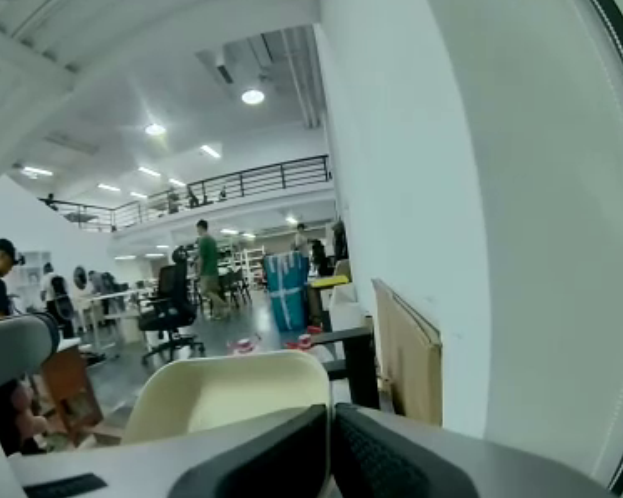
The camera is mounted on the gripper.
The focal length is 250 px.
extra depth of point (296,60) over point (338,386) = 167 in
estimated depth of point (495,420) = 5 in
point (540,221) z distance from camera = 5 in
